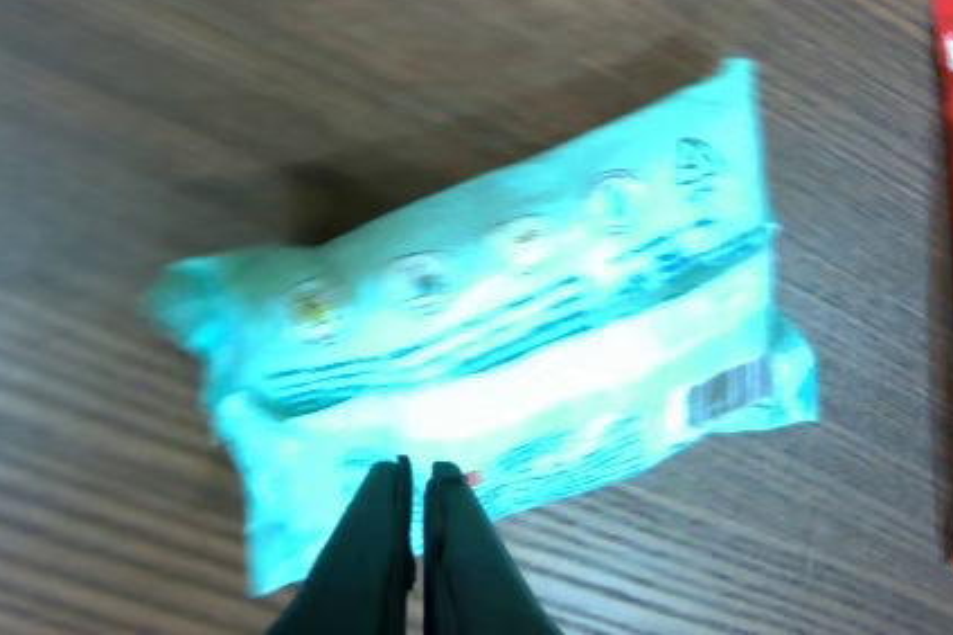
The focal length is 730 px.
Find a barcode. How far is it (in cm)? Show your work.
Location: (735, 388)
Edges: (690, 406), (768, 376)
Size in pixels = √((768 − 690)² + (406 − 376)²) = 84 px
Actual size ≈ 1.7 cm
Distance from the camera = focal length × actual size ÷ size in pixels = 730 × 1.7 ÷ 84 = 14.8 cm
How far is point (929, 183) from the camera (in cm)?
16.3
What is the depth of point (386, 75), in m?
0.15
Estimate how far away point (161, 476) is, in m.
0.17
